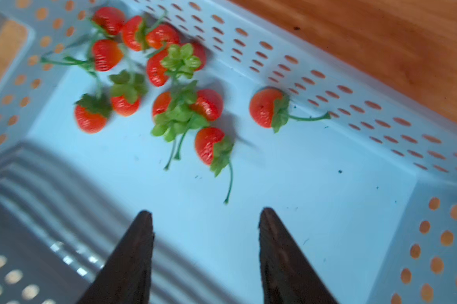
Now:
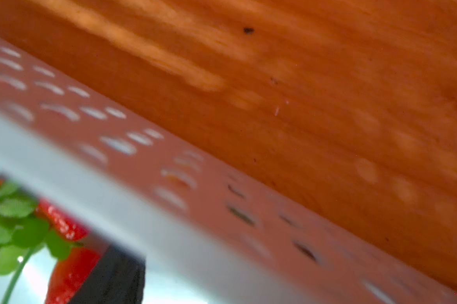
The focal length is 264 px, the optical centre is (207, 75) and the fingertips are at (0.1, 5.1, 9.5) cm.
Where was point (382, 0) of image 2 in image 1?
[368, 18]
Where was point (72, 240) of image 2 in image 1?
[213, 121]
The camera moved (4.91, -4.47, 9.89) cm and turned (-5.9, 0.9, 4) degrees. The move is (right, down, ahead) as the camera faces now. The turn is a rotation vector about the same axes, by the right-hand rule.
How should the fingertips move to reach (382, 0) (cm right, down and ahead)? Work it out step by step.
Same point in image 1: (368, 18)
Lens distortion: small, but non-square pixels can throw off triangulation
Depth ≈ 11.2 cm
Right of the camera ≈ 7.4 cm
Down from the camera ≈ -2.9 cm
Offset = (right, down, depth) - fingertips = (7.4, -2.9, 11.2) - (0.1, 5.1, 9.5) = (7.3, -8.0, 1.7) cm
Between the fingers? no
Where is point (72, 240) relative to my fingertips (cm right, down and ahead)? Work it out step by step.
Same point in image 1: (213, 121)
Lens distortion: small
Corrected for the turn = (213, 121) rotated by (5.9, -0.9, -4) degrees = (211, 93)
Parallax in y = 93 - 240 = -147 px
Pixels from centre = 93 - 75 = 18 px
Depth = (focal length × move down - pixels from centre × move ahead) / parallax = (264 × (-4.47) - 18 × 9.89) / (-147) = (-1180.08 - 178.02) / (-147) = -1358.1 / (-147) = 9.2 cm
Right of the camera ≈ -4.8 cm
Down from the camera ≈ 5.4 cm
Offset = (right, down, depth) - fingertips = (-4.8, 5.4, 9.2) - (0.1, 5.1, 9.5) = (-4.9, 0.3, -0.3) cm
Between the fingers? maybe
